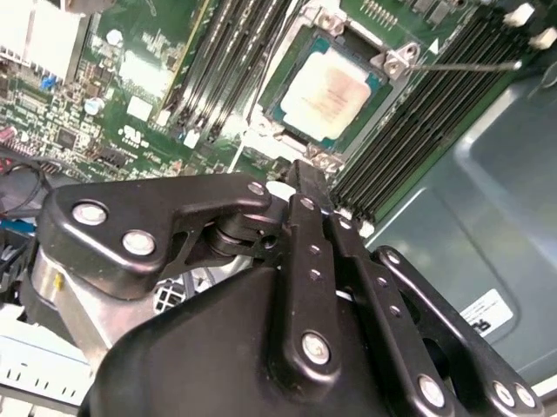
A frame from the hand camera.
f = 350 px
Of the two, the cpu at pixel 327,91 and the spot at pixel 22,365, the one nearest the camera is the cpu at pixel 327,91.
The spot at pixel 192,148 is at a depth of 0.212 m.
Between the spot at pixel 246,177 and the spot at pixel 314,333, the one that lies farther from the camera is the spot at pixel 246,177.
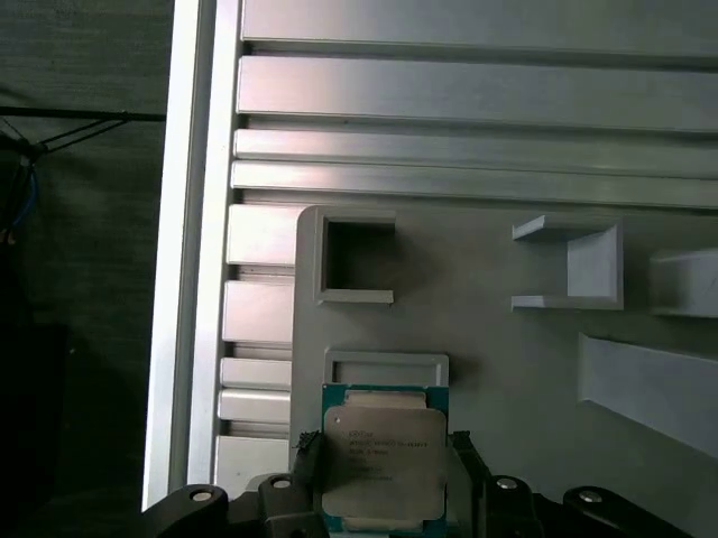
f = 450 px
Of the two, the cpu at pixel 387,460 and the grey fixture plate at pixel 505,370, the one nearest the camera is the cpu.
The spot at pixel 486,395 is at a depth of 0.217 m.
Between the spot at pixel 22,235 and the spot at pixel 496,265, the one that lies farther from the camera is the spot at pixel 22,235.
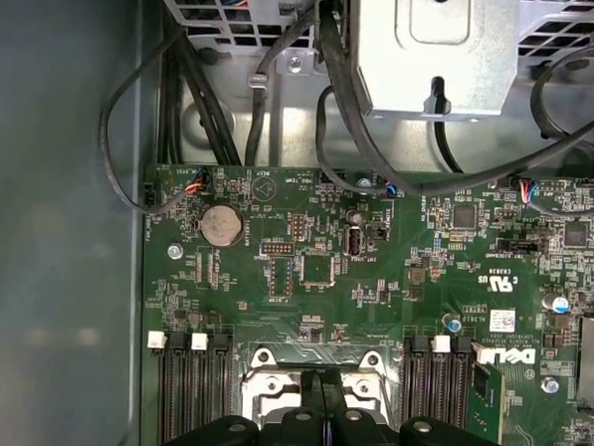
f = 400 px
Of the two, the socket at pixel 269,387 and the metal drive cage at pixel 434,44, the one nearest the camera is the metal drive cage.
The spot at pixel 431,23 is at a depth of 0.116 m.
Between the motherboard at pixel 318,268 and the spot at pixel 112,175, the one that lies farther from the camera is the motherboard at pixel 318,268.
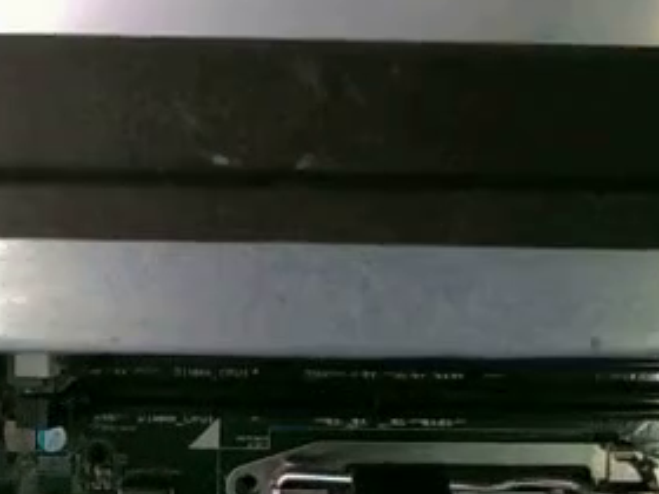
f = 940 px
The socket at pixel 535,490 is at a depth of 0.204 m.
